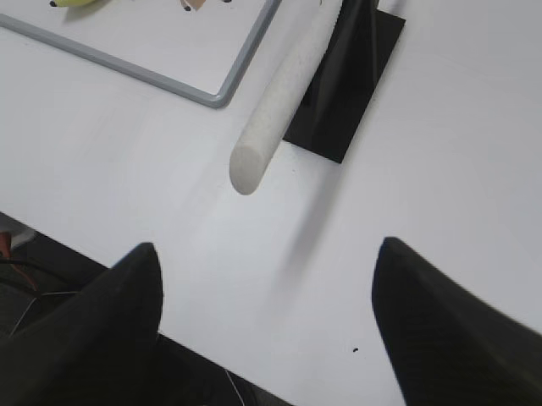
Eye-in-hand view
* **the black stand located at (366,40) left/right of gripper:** Right.
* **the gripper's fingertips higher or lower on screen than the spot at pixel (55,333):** Higher.
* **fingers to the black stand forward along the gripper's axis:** 23 cm.
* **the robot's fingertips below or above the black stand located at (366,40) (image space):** Below.
